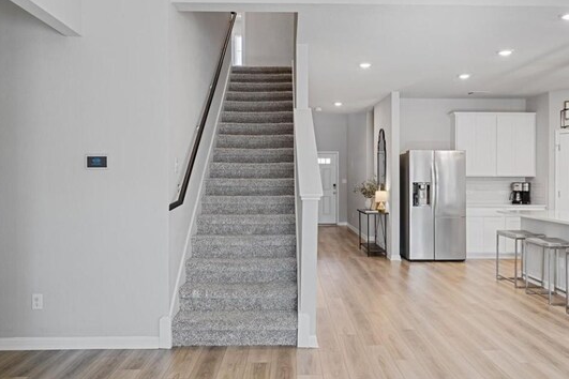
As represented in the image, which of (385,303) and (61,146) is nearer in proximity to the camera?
(61,146)

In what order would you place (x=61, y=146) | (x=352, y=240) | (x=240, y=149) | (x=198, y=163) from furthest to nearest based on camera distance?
(x=352, y=240)
(x=240, y=149)
(x=198, y=163)
(x=61, y=146)

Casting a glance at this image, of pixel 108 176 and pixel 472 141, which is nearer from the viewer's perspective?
pixel 108 176

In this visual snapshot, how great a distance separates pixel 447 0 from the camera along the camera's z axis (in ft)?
11.6

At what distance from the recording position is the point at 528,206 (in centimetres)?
750

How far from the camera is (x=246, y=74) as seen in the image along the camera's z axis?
7.21 meters

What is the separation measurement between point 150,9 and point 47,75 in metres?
0.93

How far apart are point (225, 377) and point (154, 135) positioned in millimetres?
1839

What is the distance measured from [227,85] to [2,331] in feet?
14.1

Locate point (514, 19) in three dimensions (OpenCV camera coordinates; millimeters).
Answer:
(1925, -1419, 3835)

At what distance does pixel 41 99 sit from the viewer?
3.59 m

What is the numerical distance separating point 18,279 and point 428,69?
489cm

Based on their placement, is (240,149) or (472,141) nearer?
(240,149)

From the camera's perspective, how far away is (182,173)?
4.17m

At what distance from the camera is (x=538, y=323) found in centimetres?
421

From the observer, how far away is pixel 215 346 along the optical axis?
145 inches

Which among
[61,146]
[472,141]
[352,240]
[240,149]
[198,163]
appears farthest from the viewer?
[352,240]

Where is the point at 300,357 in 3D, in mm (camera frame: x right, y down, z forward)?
(119, 1231, 3460)

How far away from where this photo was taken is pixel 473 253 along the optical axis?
24.8 ft

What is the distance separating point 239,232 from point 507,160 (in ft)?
17.4

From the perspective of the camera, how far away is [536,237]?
18.0 ft

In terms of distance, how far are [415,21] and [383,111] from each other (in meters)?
4.21

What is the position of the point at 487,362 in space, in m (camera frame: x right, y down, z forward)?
(1.45, 1.23, 3.33)
